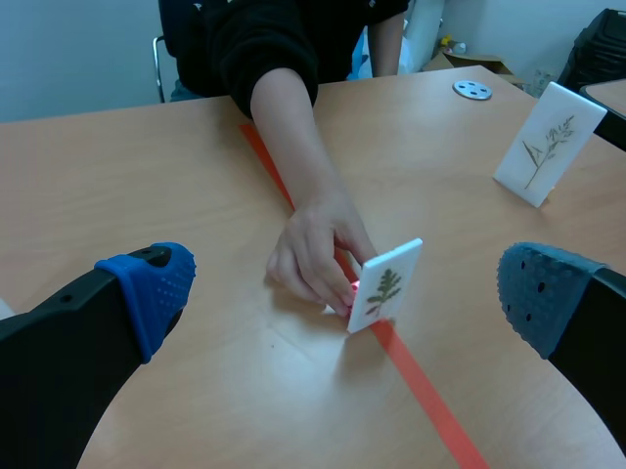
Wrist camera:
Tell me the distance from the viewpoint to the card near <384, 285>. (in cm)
Close to 32.1 cm.
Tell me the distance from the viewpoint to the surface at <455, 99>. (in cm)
Close to 73.2 cm.
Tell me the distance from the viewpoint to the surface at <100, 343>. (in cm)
Close to 7.9 cm.
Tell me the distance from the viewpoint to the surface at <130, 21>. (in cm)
Close to 88.8 cm.
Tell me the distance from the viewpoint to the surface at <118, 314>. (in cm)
Close to 8.5 cm.
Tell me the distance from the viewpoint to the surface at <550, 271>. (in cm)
Close to 9.0 cm.
